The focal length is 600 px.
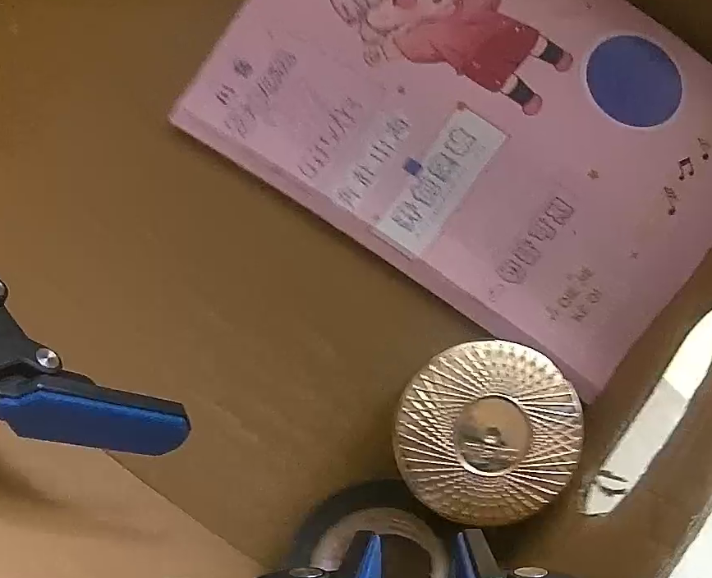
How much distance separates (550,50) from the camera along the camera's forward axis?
203 millimetres

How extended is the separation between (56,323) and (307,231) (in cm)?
10.9

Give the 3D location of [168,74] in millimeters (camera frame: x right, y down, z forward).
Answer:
(-76, -88, 227)

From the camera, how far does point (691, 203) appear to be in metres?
0.20

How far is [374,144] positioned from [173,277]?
0.09 metres

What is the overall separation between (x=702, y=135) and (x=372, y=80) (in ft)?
0.41

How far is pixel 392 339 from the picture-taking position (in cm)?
21.6

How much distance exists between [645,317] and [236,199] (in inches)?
6.13

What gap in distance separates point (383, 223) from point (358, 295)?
0.089 ft

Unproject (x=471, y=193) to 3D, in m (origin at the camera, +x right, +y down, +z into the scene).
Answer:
(0.040, -0.034, 0.211)

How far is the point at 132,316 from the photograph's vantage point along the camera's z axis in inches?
8.81

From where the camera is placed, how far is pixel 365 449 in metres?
0.21

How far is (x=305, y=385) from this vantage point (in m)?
0.22

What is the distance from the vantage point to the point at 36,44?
0.23 meters

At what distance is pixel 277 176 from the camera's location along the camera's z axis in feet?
0.72

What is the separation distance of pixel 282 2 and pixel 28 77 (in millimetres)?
118

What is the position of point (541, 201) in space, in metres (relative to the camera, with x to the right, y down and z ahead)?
(0.065, -0.032, 0.207)

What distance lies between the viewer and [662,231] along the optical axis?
200 millimetres
